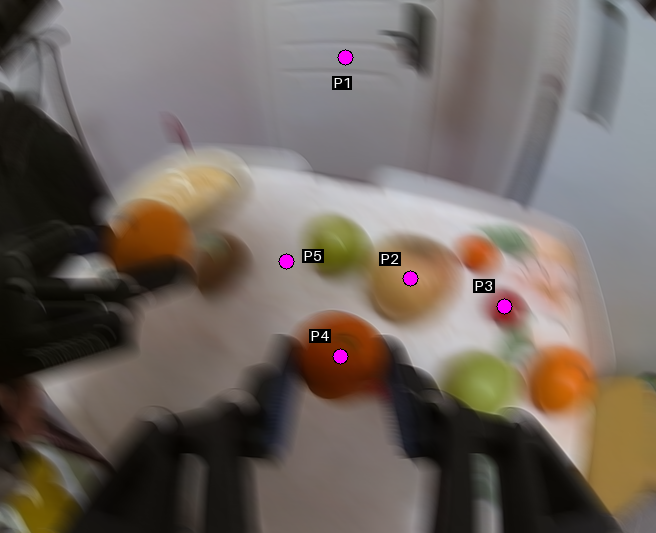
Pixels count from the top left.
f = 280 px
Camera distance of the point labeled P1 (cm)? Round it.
91
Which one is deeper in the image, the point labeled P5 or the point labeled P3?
point labeled P5
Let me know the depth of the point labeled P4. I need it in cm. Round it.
10
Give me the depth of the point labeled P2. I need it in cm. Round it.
18
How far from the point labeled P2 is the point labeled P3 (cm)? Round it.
10
